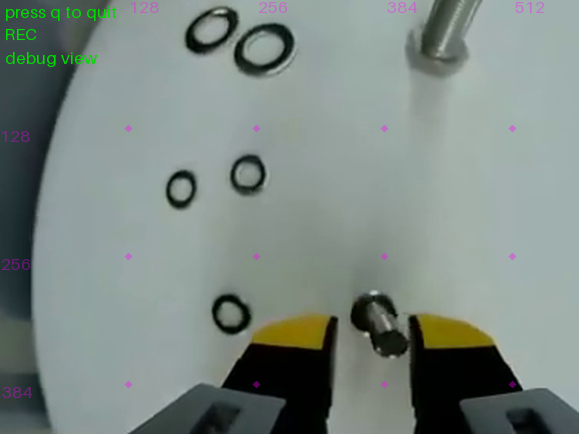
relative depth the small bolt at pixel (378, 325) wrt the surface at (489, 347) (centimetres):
4.5
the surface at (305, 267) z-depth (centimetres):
14.0
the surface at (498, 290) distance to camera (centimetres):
12.3
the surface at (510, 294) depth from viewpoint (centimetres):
12.2
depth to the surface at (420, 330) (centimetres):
8.8
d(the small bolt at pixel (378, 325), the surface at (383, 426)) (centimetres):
5.7
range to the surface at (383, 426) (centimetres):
12.4
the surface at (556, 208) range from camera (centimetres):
12.1
